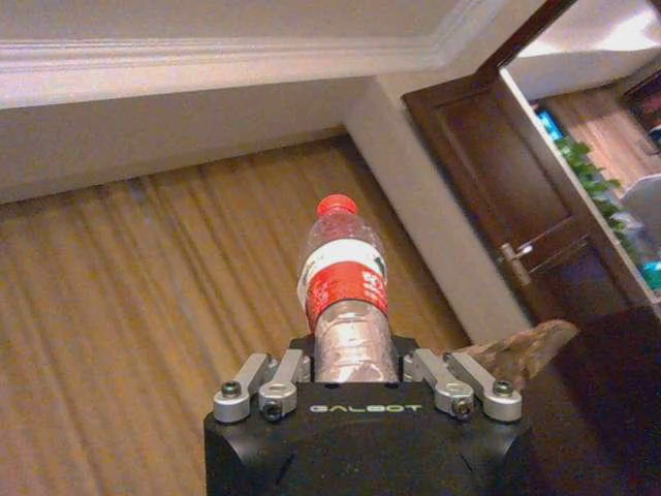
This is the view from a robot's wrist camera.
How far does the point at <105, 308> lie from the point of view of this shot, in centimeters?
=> 202.2 centimeters
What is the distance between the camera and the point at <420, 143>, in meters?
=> 2.381 meters
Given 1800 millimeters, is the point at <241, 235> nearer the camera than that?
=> no
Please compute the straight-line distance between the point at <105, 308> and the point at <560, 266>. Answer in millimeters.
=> 2421 millimeters
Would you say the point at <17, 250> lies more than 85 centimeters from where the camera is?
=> yes
